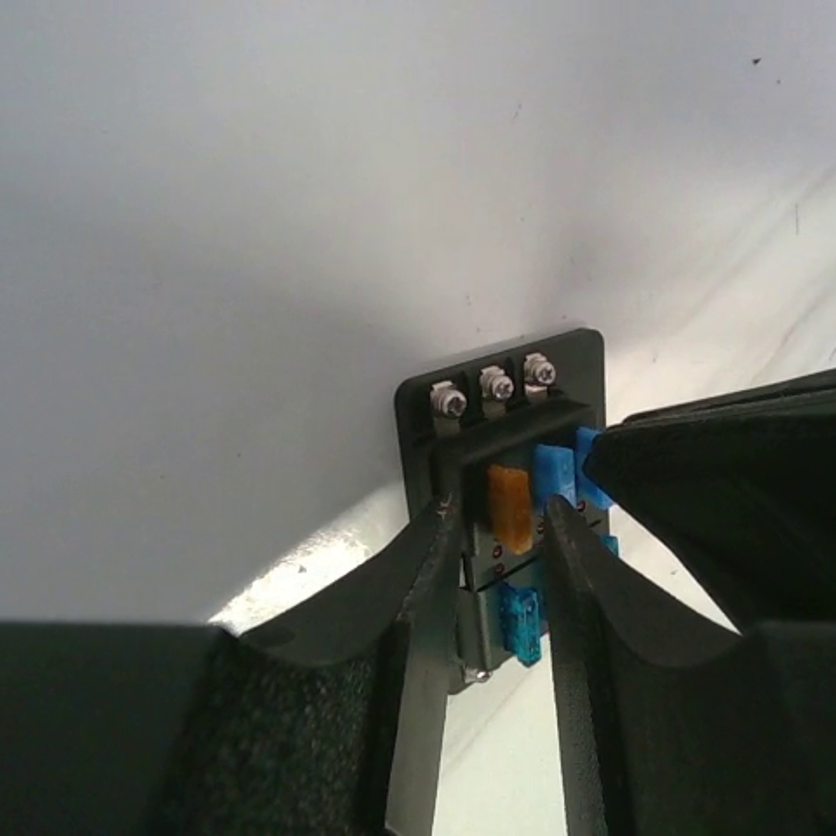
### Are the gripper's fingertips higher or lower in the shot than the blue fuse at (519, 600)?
higher

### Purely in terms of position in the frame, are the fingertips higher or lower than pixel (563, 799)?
higher

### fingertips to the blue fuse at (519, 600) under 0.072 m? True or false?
true

